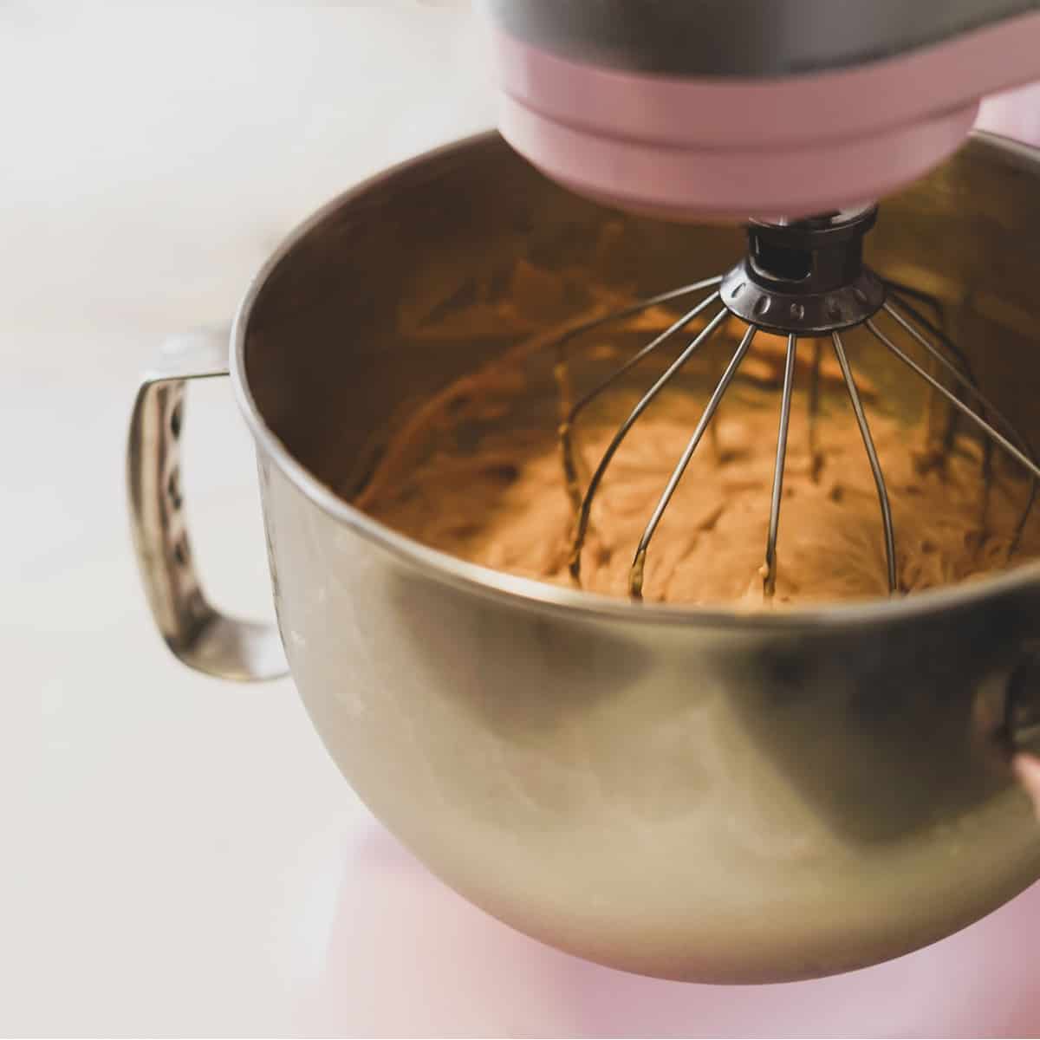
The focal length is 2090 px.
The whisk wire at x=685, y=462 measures 2 mm across.
